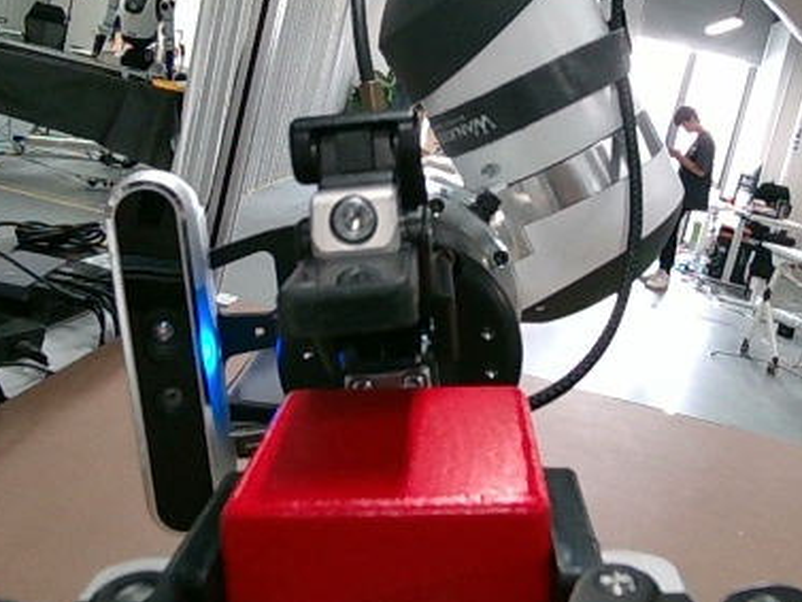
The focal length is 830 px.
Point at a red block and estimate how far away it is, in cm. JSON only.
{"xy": [388, 515], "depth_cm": 12.7}
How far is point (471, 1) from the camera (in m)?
0.380
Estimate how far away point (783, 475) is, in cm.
123.8
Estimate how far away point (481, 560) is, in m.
0.125
